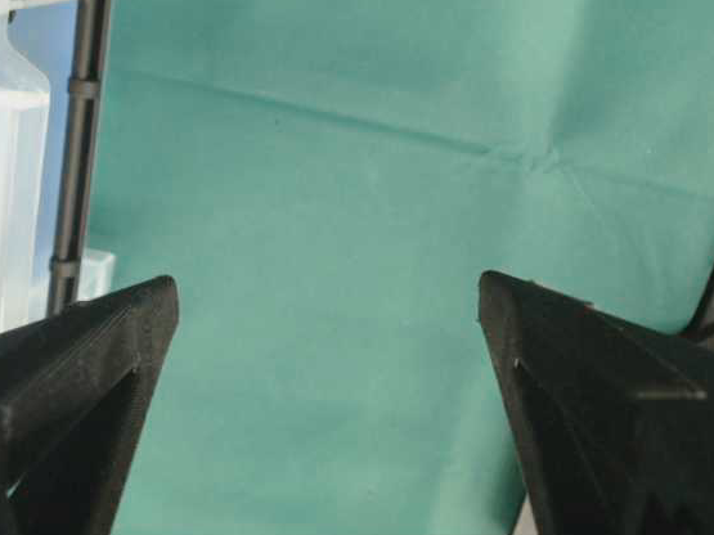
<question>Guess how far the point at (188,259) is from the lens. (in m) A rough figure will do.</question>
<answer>Roughly 0.40 meters from the viewpoint.</answer>
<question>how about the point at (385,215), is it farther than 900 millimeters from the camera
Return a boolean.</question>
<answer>false</answer>
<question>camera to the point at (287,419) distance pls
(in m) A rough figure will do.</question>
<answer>That's 0.42 meters.</answer>
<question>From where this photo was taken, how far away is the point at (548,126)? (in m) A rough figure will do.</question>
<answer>That's 0.37 meters.</answer>
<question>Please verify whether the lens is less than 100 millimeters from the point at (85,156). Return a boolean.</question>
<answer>false</answer>
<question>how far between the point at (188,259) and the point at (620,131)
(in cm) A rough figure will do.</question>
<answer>Around 21 centimeters.</answer>
